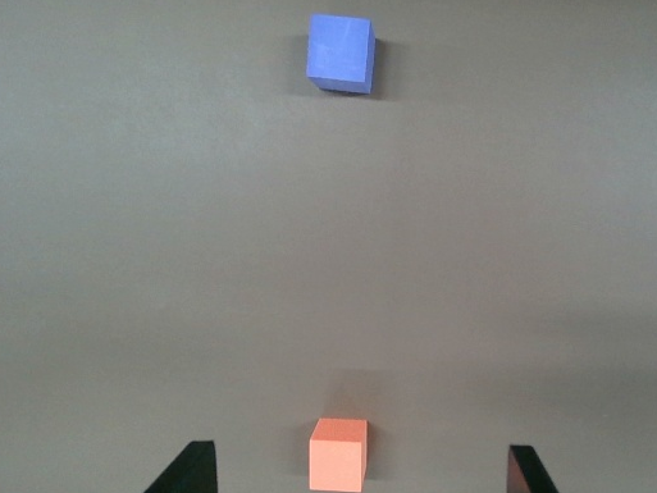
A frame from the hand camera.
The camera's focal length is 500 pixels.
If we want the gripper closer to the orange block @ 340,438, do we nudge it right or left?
left
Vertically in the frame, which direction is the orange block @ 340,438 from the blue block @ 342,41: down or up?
down
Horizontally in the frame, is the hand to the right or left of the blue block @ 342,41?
right
